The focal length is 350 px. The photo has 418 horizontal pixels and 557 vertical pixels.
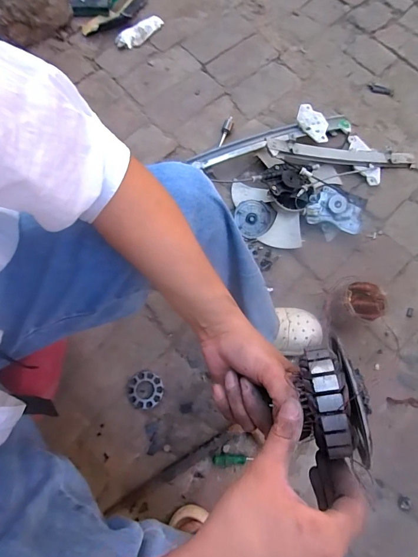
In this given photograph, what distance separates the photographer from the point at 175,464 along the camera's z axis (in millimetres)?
701

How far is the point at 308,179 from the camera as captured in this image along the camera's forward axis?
891 millimetres

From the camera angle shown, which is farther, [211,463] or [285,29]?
[285,29]

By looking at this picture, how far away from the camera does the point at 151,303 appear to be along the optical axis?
822 mm

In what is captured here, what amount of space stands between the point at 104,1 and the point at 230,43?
16.46 inches

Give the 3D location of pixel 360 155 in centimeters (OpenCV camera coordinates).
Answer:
(41.5, -33.7, 95.1)

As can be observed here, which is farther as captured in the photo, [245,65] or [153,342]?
[245,65]

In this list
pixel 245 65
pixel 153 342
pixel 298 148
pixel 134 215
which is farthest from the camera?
pixel 245 65

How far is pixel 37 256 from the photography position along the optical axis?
428 mm

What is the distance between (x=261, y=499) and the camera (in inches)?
9.27

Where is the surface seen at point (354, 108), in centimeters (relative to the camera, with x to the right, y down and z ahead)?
(44.0, -51.5, 104.6)

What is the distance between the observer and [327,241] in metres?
0.890

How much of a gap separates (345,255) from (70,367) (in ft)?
2.375

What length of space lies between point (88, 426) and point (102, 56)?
103.9 centimetres

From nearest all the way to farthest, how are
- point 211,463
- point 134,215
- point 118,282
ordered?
point 134,215, point 118,282, point 211,463

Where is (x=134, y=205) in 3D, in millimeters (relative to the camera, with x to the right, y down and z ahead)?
(-72, -70, 335)

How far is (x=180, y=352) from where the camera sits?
0.797 metres

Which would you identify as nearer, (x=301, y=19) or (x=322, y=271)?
(x=322, y=271)

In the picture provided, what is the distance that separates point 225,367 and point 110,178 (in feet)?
0.687

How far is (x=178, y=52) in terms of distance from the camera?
107.2 centimetres

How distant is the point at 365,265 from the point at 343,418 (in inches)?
28.22

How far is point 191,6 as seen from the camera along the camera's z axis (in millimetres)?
1148

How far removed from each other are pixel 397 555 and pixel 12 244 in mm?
884
